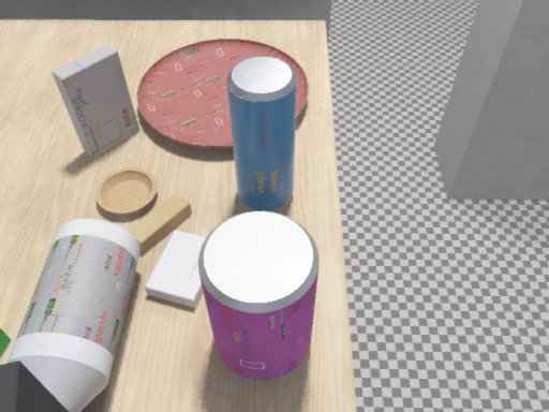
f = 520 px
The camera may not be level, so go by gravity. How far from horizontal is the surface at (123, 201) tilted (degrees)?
0°.
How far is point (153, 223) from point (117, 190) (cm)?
7 centimetres.
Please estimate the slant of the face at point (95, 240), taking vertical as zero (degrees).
70°.
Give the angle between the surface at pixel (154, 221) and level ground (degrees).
1°.
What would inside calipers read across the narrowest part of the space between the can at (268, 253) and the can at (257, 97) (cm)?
8 centimetres.
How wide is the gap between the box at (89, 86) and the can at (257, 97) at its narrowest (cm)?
13 centimetres.
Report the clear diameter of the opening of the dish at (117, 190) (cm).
5 centimetres.
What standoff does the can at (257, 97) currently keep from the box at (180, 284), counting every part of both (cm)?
5 centimetres.
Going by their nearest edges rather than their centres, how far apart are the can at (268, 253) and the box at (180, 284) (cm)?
2 centimetres.
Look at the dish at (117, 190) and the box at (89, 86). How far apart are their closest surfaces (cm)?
4 centimetres.
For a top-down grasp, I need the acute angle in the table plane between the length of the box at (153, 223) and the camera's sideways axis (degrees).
50°.
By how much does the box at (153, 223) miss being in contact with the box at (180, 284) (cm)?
1 centimetre.
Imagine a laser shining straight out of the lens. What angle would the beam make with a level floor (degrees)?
50°.
